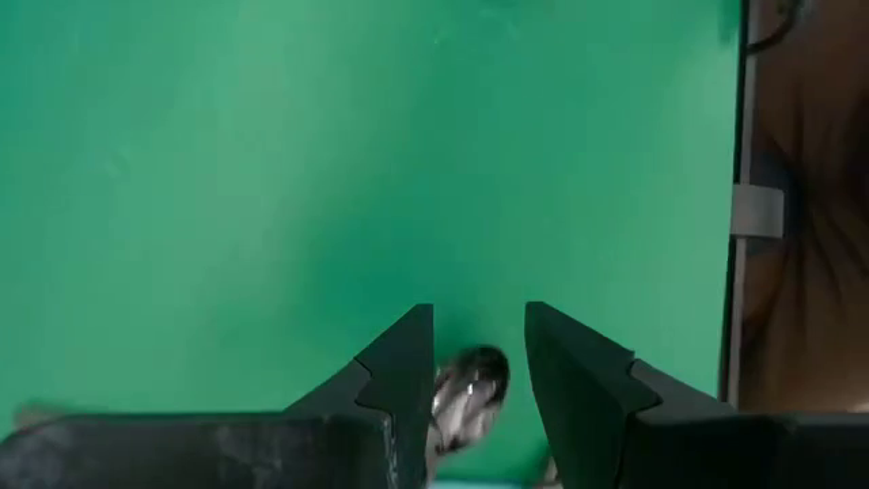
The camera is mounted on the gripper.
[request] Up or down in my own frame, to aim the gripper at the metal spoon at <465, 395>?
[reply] down
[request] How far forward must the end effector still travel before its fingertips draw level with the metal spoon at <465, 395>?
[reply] about 3.9 cm
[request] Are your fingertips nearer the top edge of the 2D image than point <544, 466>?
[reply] yes
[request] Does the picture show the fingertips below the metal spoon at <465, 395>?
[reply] no
